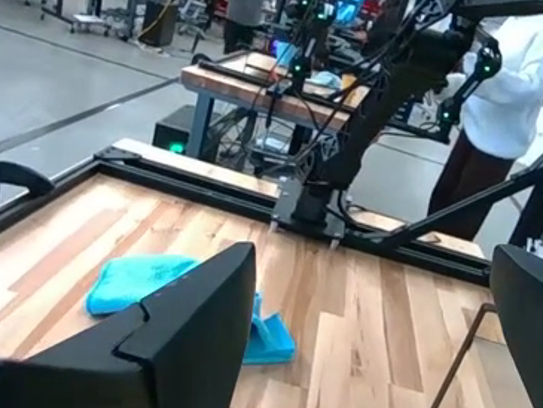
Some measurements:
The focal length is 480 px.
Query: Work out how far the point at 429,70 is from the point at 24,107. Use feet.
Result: 11 feet
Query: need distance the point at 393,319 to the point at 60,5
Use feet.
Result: 20 feet
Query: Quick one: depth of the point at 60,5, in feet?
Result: 19 feet
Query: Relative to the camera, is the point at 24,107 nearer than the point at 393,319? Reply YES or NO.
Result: NO
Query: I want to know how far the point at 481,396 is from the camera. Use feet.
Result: 2 feet
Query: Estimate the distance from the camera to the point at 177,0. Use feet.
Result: 17 feet
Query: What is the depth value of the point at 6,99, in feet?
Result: 11 feet
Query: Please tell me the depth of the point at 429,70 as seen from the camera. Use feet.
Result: 2 feet
